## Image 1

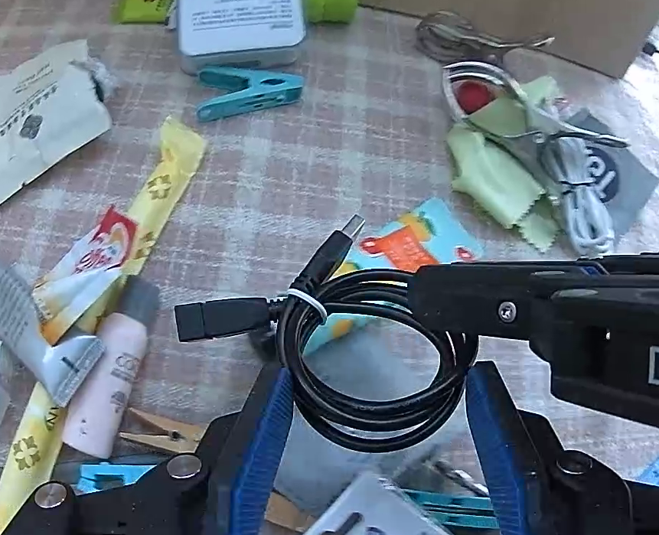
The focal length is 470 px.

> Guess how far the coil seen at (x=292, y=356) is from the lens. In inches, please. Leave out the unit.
5.0
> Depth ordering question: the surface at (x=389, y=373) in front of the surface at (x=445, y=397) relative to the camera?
no
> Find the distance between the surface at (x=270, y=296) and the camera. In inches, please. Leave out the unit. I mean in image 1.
7.6
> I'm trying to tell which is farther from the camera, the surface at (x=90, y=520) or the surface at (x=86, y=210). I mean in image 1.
surface at (x=86, y=210)
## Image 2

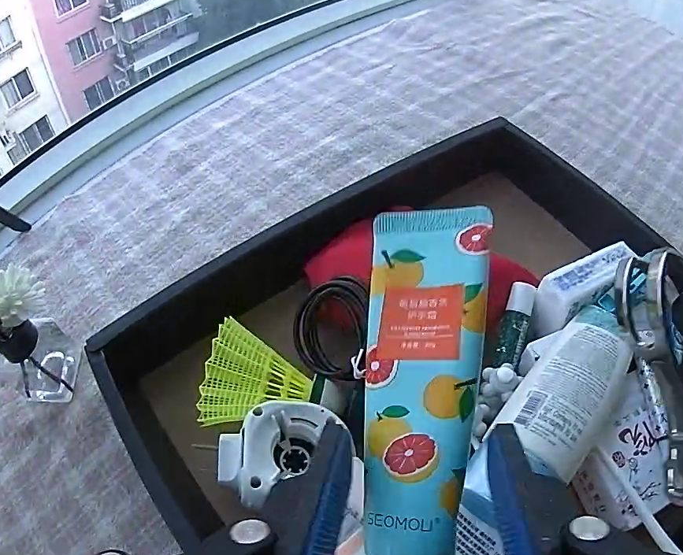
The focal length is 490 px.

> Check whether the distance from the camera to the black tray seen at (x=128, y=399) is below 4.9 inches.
no
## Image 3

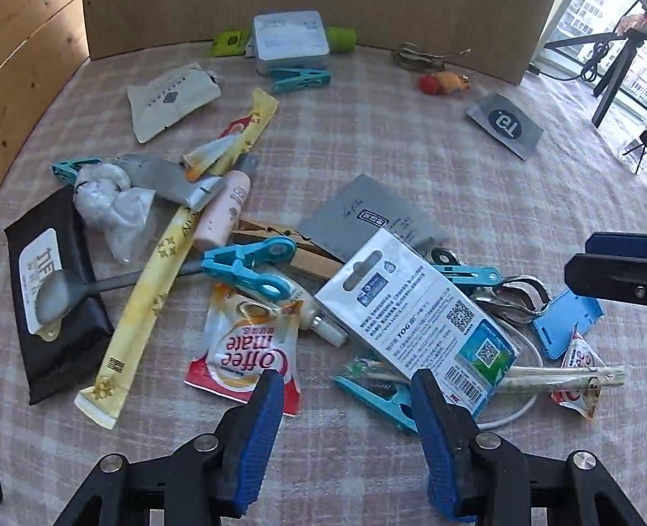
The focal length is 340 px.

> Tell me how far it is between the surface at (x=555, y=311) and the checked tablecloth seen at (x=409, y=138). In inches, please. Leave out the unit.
6.9
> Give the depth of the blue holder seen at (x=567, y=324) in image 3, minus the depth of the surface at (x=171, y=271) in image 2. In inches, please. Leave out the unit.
-6.1
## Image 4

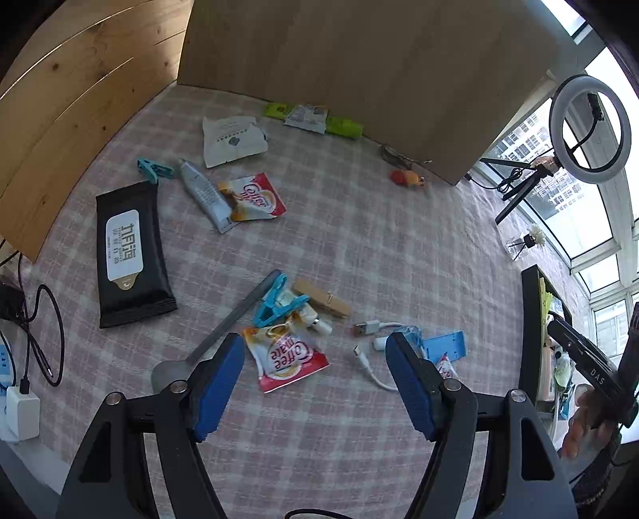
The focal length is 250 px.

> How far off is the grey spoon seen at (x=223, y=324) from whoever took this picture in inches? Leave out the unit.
7.8
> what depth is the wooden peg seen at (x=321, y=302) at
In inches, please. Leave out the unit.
8.9
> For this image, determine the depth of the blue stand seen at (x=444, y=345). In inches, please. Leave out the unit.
10.5
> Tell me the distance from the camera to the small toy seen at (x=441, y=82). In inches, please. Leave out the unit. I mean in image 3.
11.0
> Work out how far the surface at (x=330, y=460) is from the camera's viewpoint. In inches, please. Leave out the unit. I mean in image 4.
7.3
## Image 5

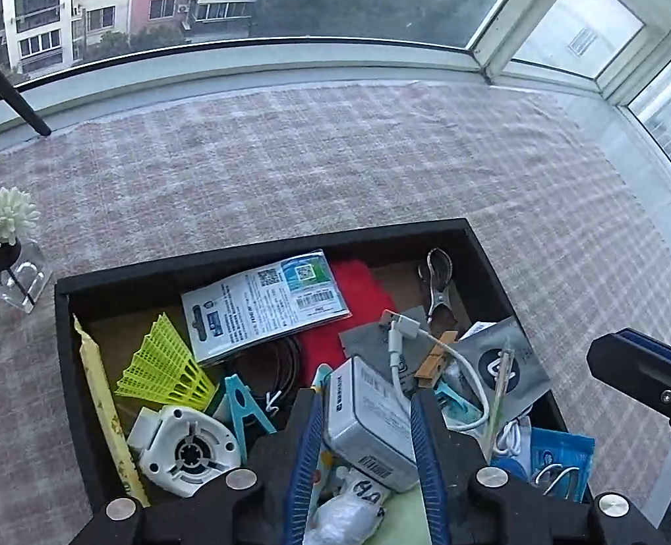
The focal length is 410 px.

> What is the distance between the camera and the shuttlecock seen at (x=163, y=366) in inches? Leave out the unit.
8.7
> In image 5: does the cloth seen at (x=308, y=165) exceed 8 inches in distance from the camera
yes
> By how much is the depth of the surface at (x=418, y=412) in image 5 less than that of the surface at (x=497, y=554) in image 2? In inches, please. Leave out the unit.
2.7
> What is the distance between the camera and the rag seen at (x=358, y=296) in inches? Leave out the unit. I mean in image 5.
11.8
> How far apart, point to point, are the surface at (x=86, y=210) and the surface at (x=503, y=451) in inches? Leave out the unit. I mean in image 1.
7.6
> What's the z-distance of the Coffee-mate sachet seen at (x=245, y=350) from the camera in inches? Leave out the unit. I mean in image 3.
6.4
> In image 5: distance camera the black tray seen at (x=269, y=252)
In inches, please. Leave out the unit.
11.2
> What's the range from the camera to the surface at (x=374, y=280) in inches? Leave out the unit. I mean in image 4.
10.5
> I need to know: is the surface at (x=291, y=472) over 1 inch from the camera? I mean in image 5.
yes
